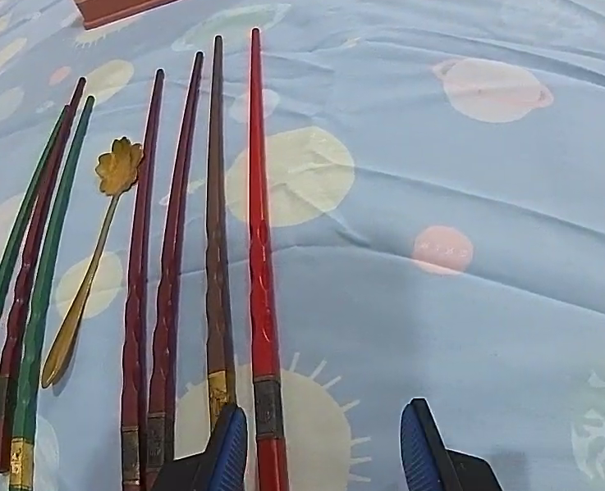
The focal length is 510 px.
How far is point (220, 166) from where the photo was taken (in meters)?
0.21

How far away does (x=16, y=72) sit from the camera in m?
0.35

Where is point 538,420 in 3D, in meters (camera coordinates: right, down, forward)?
(0.066, 0.048, 0.125)

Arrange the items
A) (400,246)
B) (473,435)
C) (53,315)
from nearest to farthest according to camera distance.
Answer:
(473,435) < (400,246) < (53,315)

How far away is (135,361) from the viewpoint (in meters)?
0.17

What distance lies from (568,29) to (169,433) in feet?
0.82

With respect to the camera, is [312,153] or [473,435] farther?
[312,153]

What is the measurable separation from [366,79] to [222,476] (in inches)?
7.18

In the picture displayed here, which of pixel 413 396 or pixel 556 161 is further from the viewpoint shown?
pixel 556 161

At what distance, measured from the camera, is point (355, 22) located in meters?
0.25

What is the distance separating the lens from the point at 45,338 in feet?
0.61

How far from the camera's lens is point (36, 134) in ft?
0.92

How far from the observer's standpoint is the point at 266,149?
0.694 ft

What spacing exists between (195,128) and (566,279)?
172 millimetres

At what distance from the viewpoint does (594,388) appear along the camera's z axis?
125 millimetres

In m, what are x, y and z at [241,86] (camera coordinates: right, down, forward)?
(-0.030, -0.079, 0.242)

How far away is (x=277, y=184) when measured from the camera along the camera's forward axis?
199 mm

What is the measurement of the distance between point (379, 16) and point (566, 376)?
0.20 m

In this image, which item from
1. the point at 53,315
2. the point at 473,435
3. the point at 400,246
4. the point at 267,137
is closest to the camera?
the point at 473,435

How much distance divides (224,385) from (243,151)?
0.10 meters

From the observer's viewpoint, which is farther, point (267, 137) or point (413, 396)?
point (267, 137)

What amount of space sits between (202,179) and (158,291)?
0.177ft

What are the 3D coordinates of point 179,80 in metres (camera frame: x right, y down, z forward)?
(-0.067, -0.090, 0.261)
